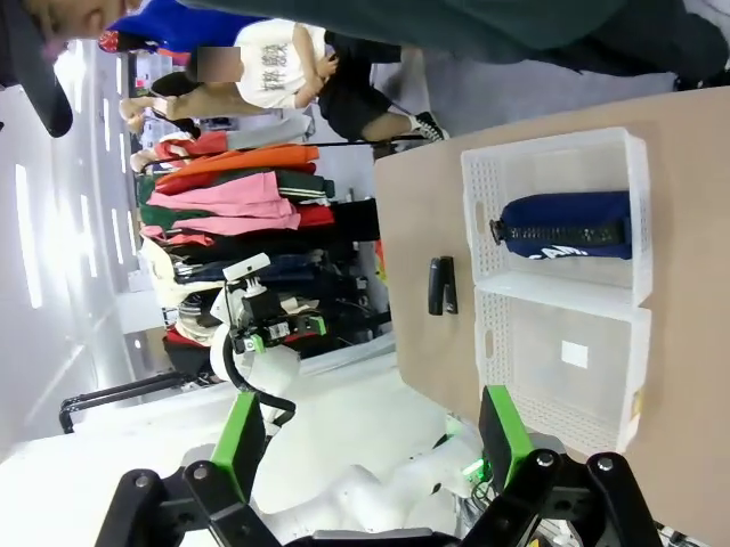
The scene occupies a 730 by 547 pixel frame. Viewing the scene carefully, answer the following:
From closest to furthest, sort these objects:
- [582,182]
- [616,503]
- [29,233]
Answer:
[616,503]
[582,182]
[29,233]

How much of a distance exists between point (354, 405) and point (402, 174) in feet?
4.758

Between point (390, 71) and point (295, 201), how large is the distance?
1025 mm

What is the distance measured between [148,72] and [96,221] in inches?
122.01

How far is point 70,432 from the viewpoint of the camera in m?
1.662

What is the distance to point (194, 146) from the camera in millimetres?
2473

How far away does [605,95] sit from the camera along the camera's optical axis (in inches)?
44.10

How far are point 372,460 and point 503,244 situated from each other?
1806 mm

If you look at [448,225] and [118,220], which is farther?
[118,220]

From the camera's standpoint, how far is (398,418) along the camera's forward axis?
2.150m

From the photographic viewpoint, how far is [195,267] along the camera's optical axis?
70.11 inches

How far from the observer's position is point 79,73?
154.35 inches

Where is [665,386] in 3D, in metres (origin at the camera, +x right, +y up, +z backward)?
(0.386, -0.137, -0.431)

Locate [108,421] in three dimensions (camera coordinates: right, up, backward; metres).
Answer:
(-1.350, -0.721, -1.761)

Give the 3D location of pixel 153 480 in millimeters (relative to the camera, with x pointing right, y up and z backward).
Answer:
(-53, -49, -84)

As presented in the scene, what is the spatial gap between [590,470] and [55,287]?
155.50 inches

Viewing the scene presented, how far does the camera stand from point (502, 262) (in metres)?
0.656

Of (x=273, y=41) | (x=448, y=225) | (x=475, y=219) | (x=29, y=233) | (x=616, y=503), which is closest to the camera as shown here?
(x=616, y=503)

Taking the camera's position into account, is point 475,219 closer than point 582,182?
No

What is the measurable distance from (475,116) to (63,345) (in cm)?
348.6

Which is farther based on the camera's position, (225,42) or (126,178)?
(126,178)

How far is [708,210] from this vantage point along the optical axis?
1.133 ft

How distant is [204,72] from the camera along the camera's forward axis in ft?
6.123
